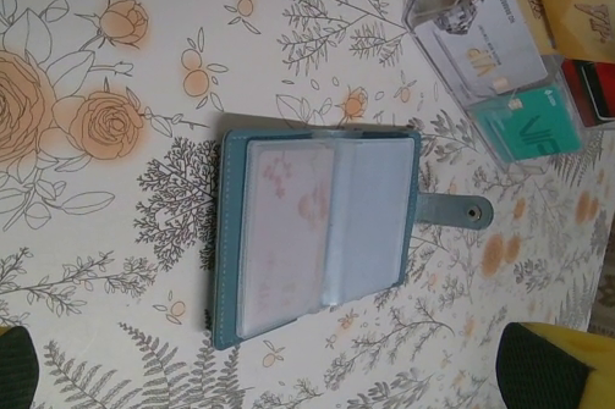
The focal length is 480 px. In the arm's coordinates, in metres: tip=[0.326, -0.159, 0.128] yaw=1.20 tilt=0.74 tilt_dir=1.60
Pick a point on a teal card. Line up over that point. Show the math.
Teal card: at (527, 123)
Spot straight below the gripper: (71, 224)
Gap right in the image ≈ 0.319 m
Gap up in the image ≈ 0.017 m
Image right, in the arm's axes = (cos(yaw), sin(yaw)) = (cos(1.20), sin(1.20)) = (0.362, 0.932)
Image up, in the arm's axes = (-sin(yaw), cos(yaw)) = (-0.932, 0.362)
Move = gap right × image right + gap up × image up = 0.319 × (0.362, 0.932) + 0.017 × (-0.932, 0.362) = (0.100, 0.303) m
New position = tip + move = (0.326, -0.159) + (0.100, 0.303) = (0.426, 0.144) m
Distance to move = √(0.100² + 0.303²) = 0.319 m
Lined up to begin with (within 0.02 m)? 0.319 ≥ 0.02, so no
